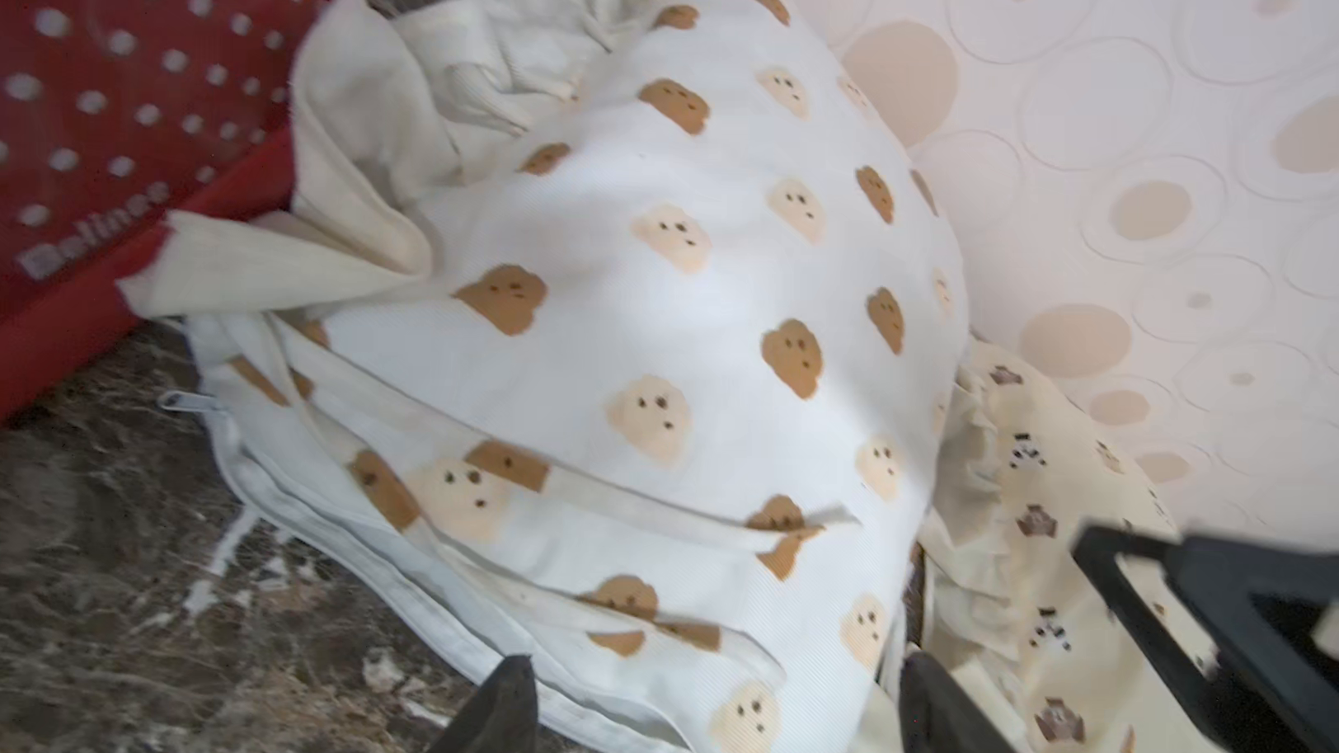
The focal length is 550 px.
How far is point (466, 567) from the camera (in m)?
0.217
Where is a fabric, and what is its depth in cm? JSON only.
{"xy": [598, 381], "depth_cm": 23.8}
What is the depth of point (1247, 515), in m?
0.702
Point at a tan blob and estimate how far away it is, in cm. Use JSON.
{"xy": [1323, 140], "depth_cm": 42.0}
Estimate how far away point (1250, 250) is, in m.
0.490
